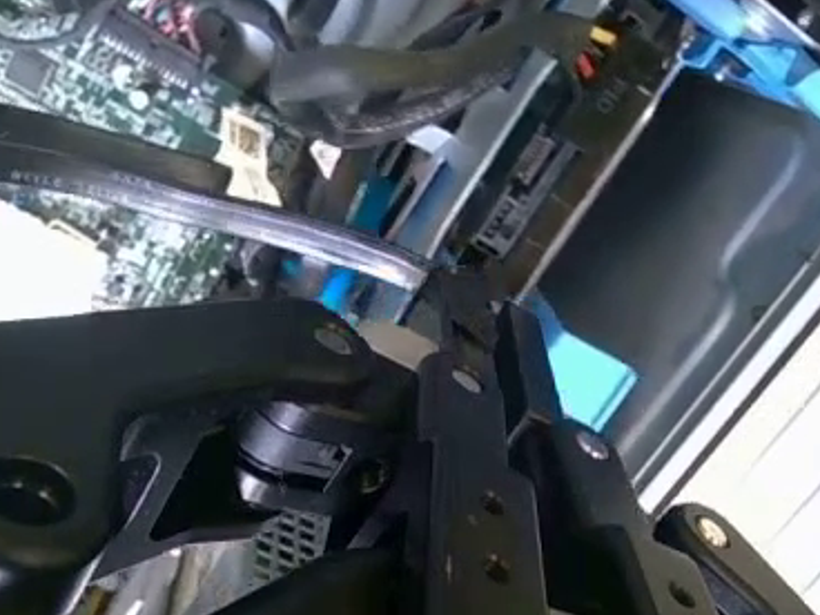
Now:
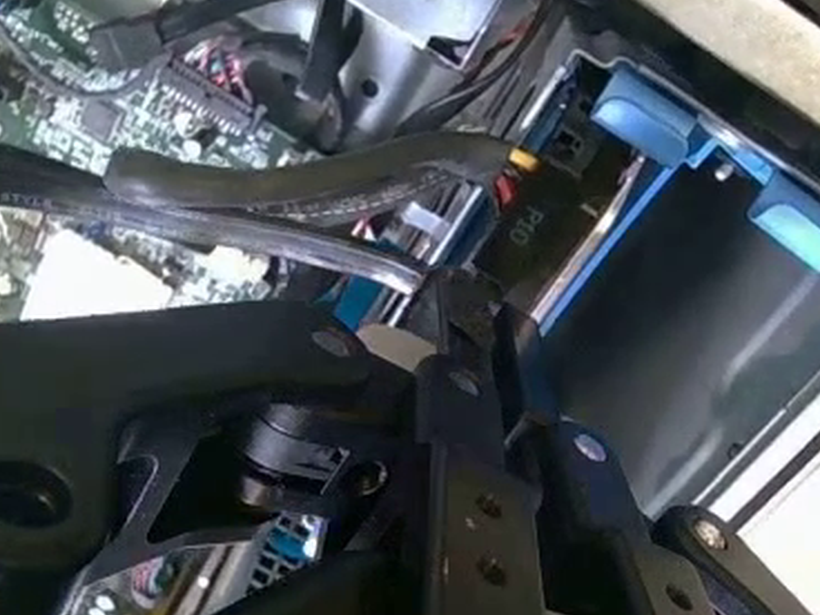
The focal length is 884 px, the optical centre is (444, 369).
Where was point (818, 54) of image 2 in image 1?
out of view
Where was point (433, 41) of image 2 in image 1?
out of view
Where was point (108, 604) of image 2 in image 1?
out of view
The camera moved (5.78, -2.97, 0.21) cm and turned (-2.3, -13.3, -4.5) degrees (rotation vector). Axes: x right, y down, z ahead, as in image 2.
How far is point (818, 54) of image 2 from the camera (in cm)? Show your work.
Match in image 1: out of view, so can't triangulate
Depth ≈ 12.4 cm
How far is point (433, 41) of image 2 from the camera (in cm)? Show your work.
Match in image 1: out of view, so can't triangulate
Depth ≈ 19.7 cm
